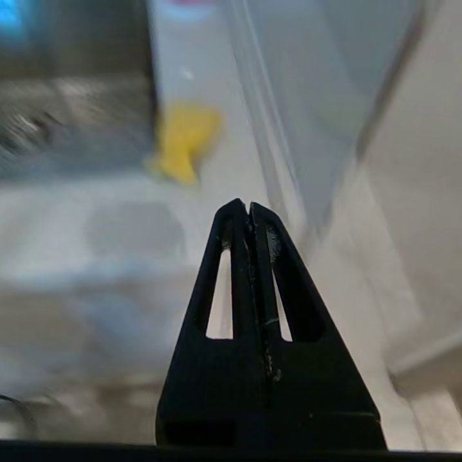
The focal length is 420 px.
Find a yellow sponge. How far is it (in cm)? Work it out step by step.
Location: (190, 120)
Edge pixels: (158, 132), (206, 149)
Span in the image = sqrt((206 - 158)**2 + (149 - 132)**2) = 51 px
Real span ~ 5.8 cm
Depth = focal length * real span / span in the image = 420 * 5.8 / 51 = 47.8 cm
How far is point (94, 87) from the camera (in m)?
0.777
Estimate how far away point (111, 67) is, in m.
0.749
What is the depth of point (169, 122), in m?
0.466
